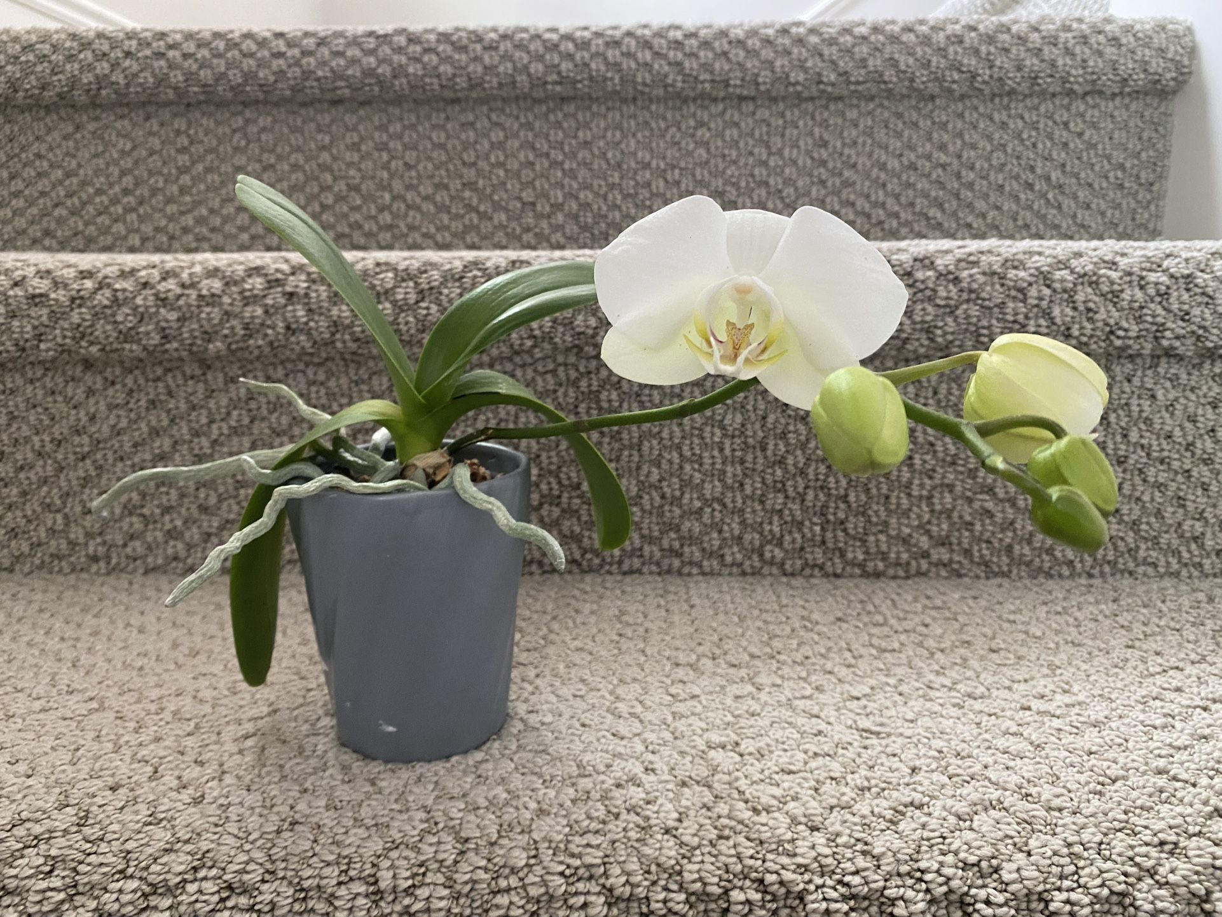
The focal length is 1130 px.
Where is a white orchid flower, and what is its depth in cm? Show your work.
Position in the image: (743, 299)
Edge pixels: (599, 294), (907, 301)
Size in the image = √((907 - 599)² + (301 - 294)²) = 308 px
Actual size ≈ 10.1 cm
Depth = focal length · actual size / size in the image = 1130 · 10.1 / 308 = 37.1 cm
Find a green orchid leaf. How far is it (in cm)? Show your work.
Position in the image: (269, 552)
Edge pixels: (242, 676), (352, 405)
Size in the image = √((352 - 242)² + (676 - 405)²) = 292 px
Actual size ≈ 11.4 cm
Depth = focal length · actual size / size in the image = 1130 · 11.4 / 292 = 44.1 cm
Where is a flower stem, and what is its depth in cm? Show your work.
Position in the image: (608, 418)
Edge pixels: (446, 448), (756, 381)
Size in the image = √((756 - 446)² + (448 - 381)²) = 317 px
Actual size ≈ 11.9 cm
Depth = focal length · actual size / size in the image = 1130 · 11.9 / 317 = 42.4 cm
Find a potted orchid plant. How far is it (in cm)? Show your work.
Position in the image: (468, 493)
Edge pixels: (168, 603), (1091, 361)
Size in the image = √((1091 - 168)² + (603 - 361)²) = 954 px
Actual size ≈ 35.8 cm
Depth = focal length · actual size / size in the image = 1130 · 35.8 / 954 = 42.4 cm
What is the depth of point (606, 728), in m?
0.485
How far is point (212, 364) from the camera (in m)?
0.613
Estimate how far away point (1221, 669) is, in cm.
53.4
